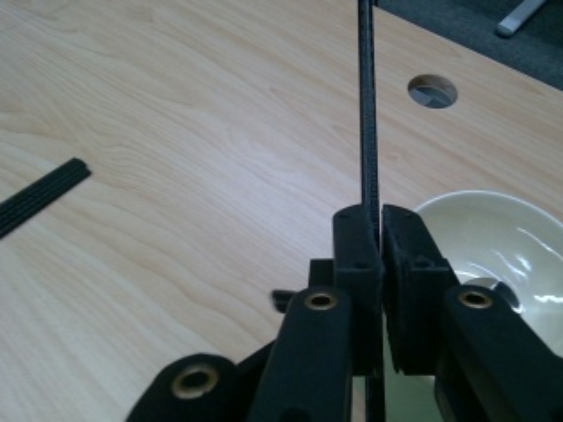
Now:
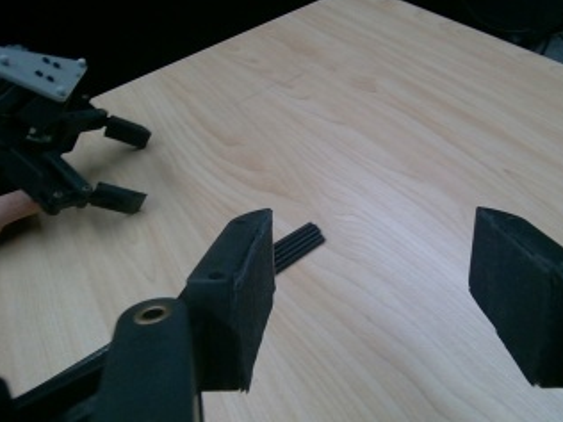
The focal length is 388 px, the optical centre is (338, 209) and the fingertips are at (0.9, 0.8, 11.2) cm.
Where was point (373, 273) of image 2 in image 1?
[139, 196]
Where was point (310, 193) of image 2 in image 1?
[76, 129]
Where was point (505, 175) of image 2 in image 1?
[270, 93]
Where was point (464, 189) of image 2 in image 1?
[232, 110]
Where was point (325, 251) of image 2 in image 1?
[90, 183]
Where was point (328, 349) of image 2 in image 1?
[91, 271]
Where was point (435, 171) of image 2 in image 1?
[206, 96]
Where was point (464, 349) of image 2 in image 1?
[220, 247]
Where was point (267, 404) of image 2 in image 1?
[25, 330]
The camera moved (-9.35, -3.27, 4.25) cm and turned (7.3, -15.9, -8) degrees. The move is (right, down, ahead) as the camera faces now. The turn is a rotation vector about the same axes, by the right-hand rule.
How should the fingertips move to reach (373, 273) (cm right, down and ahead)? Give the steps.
Match in image 1: (139, 196)
Lens distortion: small
Corrected for the turn = (139, 196) rotated by (-7.3, 15.9, 8) degrees = (261, 227)
Disparity in x = 261 - 373 = -112 px
Pixels from centre = 261 - 338 = -77 px
Depth = (focal length * move right - pixels from centre * move ahead) / disparity = (388 * (-9.35) - (-77) * 4.25) / (-112) = (-3627.8 - (-327.25)) / (-112) = -3300.55 / (-112) = 29.5 cm
Right of the camera = (x - centre x) * depth / focal length = (373 - 338) * 29.5 / 388 = 2.7 cm
Down from the camera = (y - centre y) * depth / focal length = (273 - 209) * 29.5 / 388 = 4.9 cm
Offset = (right, down, depth) - fingertips = (2.7, 4.9, 29.5) - (0.9, 0.8, 11.2) = (1.8, 4.1, 18.3) cm
Between the fingers? no
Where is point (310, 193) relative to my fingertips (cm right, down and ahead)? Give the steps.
Match in image 1: (76, 129)
Lens distortion: small
Corrected for the turn = (76, 129) rotated by (-7.3, 15.9, 8) degrees = (222, 163)
Disparity in x = 222 - 310 = -88 px
Pixels from centre = 222 - 338 = -116 px
Depth = (focal length * move right - pixels from centre * move ahead) / disparity = (388 * (-9.35) - (-116) * 4.25) / (-88) = (-3627.8 - (-493)) / (-88) = -3134.8 / (-88) = 35.6 cm
Right of the camera = (x - centre x) * depth / focal length = (310 - 338) * 35.6 / 388 = -2.6 cm
Down from the camera = (y - centre y) * depth / focal length = (193 - 209) * 35.6 / 388 = -1.5 cm
Offset = (right, down, depth) - fingertips = (-2.6, -1.5, 35.6) - (0.9, 0.8, 11.2) = (-3.5, -2.3, 24.4) cm
Between the fingers? no
